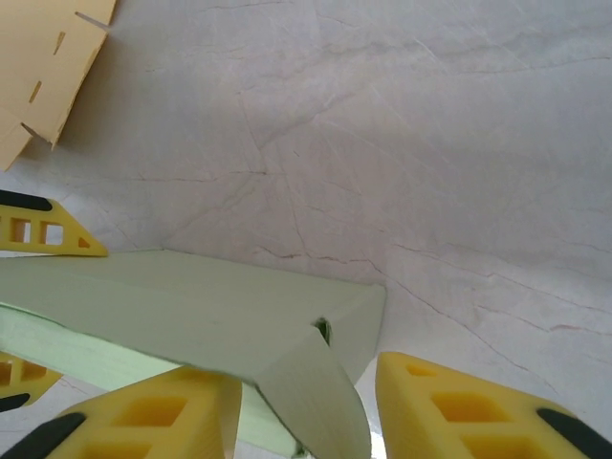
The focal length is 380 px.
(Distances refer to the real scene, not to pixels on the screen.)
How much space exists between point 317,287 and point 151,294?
0.081m

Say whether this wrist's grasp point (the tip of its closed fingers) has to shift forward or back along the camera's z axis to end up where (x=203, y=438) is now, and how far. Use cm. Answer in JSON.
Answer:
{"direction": "back", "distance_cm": 2.9}

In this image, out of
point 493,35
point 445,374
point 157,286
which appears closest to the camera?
point 445,374

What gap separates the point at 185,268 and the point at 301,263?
0.065 meters

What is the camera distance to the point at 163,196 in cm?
25.9

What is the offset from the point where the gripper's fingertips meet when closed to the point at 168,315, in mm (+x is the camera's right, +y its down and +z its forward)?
(-40, -11, 15)

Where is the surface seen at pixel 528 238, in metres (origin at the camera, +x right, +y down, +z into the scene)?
(0.109, 0.004, 0.179)

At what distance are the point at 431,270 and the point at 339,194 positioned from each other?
6.4 centimetres

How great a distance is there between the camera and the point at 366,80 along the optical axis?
0.214 m

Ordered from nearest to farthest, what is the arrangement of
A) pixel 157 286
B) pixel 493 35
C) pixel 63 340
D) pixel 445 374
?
1. pixel 445 374
2. pixel 63 340
3. pixel 157 286
4. pixel 493 35

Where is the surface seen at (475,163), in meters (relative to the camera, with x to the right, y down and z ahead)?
(0.088, -0.034, 0.190)

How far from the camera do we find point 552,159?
178mm

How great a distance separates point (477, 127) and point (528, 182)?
0.037m

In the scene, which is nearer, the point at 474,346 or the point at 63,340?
the point at 63,340

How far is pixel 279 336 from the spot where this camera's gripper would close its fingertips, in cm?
1.1

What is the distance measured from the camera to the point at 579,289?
0.557 feet

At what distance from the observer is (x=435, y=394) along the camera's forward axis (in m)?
0.069

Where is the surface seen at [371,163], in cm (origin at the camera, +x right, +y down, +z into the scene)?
(3.9, -3.7, 20.9)

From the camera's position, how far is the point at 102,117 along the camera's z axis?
286mm

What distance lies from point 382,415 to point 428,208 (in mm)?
131

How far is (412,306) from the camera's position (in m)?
0.195

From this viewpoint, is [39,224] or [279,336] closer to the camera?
[279,336]

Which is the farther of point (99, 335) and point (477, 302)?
point (477, 302)

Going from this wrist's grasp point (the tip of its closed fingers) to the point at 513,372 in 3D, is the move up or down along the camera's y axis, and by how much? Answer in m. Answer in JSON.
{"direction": "down", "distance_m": 0.032}

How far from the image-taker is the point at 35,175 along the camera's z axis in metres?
0.307

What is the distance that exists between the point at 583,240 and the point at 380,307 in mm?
98

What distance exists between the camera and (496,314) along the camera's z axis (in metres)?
0.181
